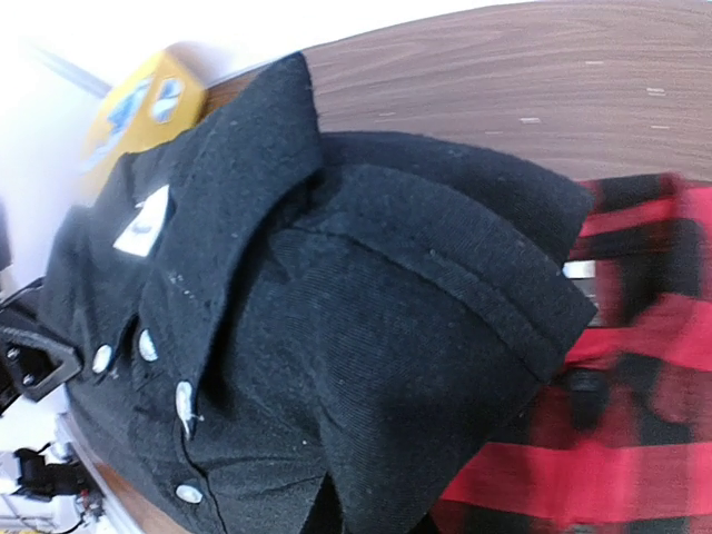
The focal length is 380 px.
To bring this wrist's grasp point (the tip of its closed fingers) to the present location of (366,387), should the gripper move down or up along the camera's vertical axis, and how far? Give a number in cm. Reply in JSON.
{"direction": "up", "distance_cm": 2.6}

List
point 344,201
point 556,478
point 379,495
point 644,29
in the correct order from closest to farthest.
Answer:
1. point 379,495
2. point 344,201
3. point 556,478
4. point 644,29

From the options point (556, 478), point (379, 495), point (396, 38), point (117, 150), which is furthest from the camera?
point (117, 150)

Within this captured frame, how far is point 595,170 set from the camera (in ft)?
0.752

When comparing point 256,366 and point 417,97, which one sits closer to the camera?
point 256,366

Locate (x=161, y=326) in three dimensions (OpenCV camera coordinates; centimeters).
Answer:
(-7.7, 2.4, 13.1)

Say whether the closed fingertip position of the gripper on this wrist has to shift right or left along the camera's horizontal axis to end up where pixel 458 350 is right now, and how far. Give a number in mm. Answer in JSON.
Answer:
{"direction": "right", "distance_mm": 21}

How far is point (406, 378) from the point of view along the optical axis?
0.083 meters

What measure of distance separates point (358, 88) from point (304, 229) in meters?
0.326

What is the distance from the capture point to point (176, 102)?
1.642ft

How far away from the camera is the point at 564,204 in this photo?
10.5 centimetres

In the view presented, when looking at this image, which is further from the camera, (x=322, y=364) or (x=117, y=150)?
(x=117, y=150)

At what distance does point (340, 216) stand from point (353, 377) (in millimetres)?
40

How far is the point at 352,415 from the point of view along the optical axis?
0.084 metres

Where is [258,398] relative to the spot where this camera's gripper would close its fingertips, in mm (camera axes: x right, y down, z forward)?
(-33, -14, 15)

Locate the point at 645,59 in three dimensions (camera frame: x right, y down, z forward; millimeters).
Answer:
(239, -173, 221)

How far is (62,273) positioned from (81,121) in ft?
2.334

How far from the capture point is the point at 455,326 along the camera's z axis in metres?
0.085

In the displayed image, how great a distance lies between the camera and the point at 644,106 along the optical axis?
0.712 feet

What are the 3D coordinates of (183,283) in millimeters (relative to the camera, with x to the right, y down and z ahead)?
(-62, 6, 121)

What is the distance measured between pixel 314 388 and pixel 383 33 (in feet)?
1.379

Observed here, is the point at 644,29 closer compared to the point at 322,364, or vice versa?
the point at 322,364

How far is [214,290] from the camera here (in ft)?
0.359

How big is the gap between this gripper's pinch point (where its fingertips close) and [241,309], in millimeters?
58

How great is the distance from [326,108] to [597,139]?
0.277 metres

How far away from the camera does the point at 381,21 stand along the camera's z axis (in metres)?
0.395

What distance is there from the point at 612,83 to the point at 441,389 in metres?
0.297
